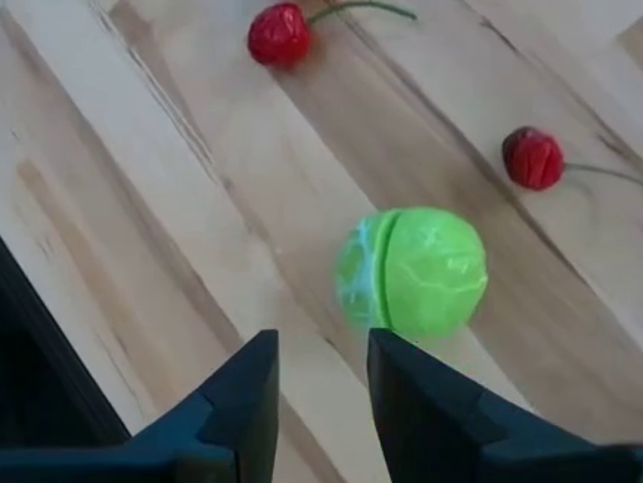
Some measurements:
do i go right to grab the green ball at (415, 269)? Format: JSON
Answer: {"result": true}
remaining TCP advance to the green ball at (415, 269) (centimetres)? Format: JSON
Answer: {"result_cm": 4.8}
